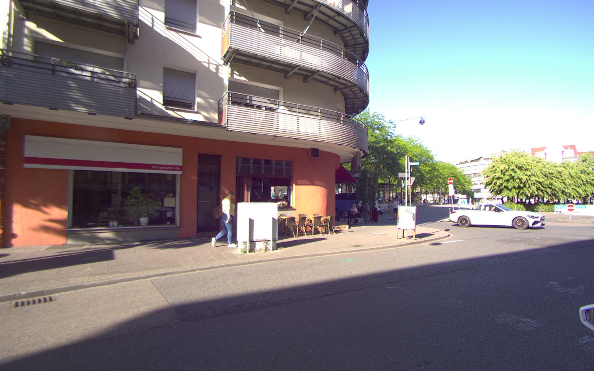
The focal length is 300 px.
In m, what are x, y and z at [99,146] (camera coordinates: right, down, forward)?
(-6.51, -1.30, 9.91)

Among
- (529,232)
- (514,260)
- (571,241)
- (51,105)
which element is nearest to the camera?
(514,260)

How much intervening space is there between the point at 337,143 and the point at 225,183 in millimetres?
5104

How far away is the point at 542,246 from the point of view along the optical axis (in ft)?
32.4

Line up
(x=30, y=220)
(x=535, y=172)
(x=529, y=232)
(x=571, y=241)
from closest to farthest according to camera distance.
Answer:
1. (x=30, y=220)
2. (x=571, y=241)
3. (x=529, y=232)
4. (x=535, y=172)

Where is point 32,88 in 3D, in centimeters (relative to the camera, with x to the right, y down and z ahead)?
(-708, -254, 808)

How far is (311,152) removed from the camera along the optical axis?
14172mm

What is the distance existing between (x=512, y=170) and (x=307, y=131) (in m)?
32.8

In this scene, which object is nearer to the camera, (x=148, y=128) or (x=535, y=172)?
(x=148, y=128)

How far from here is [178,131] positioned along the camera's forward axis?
11.0 meters

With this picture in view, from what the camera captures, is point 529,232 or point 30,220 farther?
point 529,232

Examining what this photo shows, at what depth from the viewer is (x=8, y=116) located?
29.3 feet

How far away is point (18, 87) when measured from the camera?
26.0ft

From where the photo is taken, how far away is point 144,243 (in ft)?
31.2

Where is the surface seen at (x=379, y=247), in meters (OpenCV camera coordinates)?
(2.61, 1.88, 9.90)

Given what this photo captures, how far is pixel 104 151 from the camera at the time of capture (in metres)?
9.99

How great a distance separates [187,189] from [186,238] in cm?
174

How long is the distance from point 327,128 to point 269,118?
268cm

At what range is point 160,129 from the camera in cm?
1074

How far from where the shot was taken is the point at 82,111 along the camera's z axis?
8901 mm

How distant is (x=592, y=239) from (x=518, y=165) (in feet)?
91.5

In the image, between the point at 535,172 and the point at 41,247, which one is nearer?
the point at 41,247

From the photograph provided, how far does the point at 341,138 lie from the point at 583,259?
866 cm
